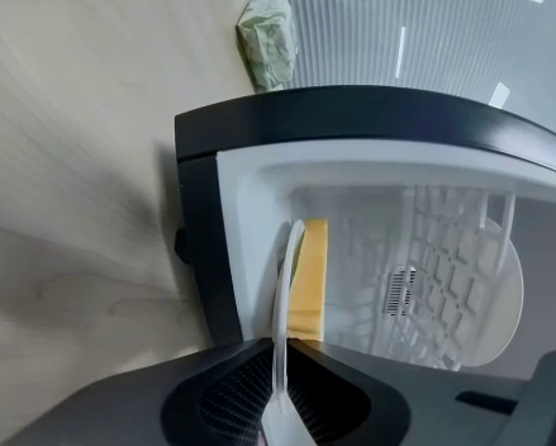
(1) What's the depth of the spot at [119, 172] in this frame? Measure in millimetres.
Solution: Looks like 75 millimetres.
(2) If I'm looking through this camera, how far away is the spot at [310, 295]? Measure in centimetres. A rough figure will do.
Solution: It's about 11 centimetres away.
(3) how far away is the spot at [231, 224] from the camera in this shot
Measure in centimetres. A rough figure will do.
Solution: Depth: 8 centimetres.
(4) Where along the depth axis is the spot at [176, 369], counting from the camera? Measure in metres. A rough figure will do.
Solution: 0.06 metres or so.
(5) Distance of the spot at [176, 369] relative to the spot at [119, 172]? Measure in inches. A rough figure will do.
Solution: It's about 4 inches.
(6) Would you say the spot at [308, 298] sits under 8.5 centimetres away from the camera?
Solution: Nope.
